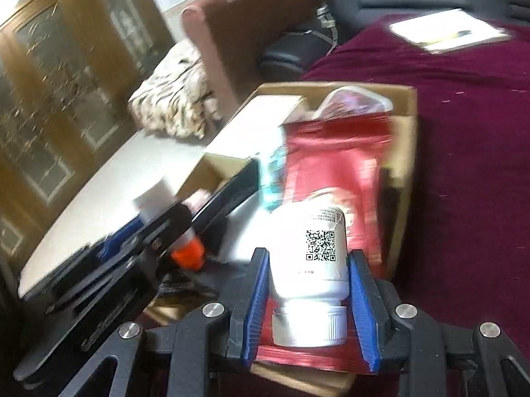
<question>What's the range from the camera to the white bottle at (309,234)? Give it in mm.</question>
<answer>104 millimetres</answer>
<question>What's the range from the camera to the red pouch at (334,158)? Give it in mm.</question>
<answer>185 millimetres</answer>
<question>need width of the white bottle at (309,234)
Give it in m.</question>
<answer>0.029 metres</answer>
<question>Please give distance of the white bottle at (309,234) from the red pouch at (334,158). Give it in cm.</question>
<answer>8.9 centimetres</answer>
